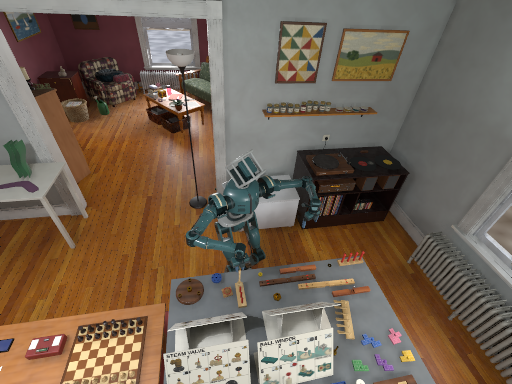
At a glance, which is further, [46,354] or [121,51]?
[121,51]

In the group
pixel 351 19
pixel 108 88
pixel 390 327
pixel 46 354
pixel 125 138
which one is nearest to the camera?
pixel 46 354

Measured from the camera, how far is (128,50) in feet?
20.179

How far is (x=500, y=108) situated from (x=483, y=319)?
1779 millimetres

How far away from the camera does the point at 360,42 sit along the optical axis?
2580 mm

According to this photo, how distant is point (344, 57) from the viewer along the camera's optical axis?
2.646 m

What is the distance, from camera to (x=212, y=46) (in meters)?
2.373

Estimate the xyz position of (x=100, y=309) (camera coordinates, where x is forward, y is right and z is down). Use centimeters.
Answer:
(242.8, -144.0, 108.8)

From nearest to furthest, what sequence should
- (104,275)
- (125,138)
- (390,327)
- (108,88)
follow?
(390,327)
(104,275)
(125,138)
(108,88)

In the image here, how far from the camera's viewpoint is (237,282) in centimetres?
182.8

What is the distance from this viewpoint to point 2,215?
312.4 cm

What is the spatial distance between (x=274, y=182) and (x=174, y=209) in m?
1.958

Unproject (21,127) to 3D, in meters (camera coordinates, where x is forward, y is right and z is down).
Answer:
(2.546, -2.278, -0.627)

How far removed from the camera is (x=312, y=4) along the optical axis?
7.605 ft

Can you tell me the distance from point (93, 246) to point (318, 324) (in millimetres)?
2590

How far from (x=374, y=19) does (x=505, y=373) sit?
3.199 meters

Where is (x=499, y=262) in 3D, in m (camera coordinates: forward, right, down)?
(2.332, 2.166, 0.627)

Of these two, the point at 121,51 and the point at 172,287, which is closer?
the point at 172,287

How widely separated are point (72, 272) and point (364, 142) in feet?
12.072

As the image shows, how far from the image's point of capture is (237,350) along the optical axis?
4.429ft

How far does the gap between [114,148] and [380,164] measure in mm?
4192

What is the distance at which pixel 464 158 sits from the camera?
8.365 ft

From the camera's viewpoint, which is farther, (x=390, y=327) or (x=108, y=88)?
(x=108, y=88)
